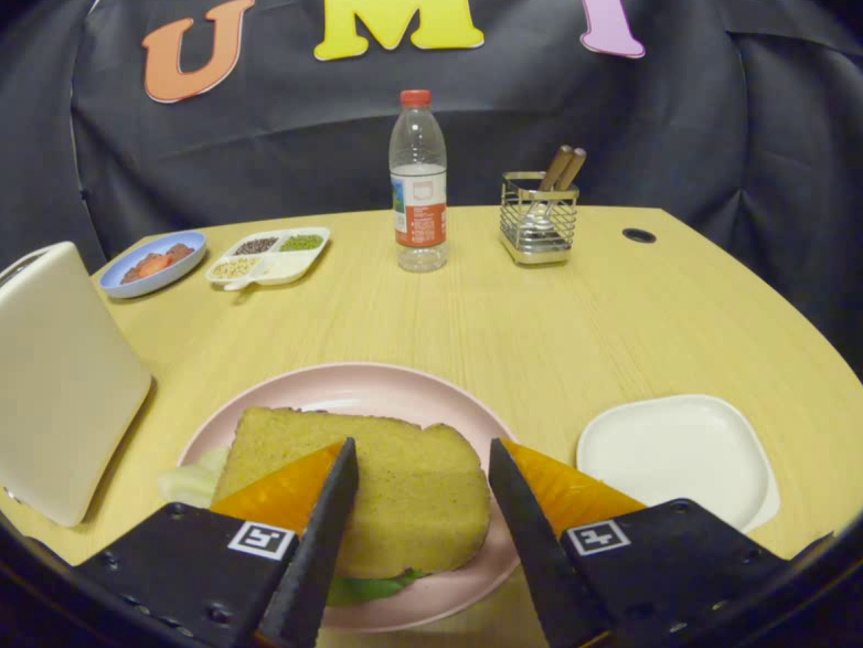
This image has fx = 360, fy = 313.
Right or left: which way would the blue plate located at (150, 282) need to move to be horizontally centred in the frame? right
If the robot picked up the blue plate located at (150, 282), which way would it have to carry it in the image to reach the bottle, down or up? up
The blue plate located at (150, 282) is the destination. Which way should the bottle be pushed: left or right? left
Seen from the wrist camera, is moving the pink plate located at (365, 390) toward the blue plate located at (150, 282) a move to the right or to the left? left
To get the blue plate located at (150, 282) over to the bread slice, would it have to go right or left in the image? right
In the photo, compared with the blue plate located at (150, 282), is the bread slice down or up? down
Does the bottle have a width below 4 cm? no
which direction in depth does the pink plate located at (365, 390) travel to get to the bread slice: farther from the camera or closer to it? closer
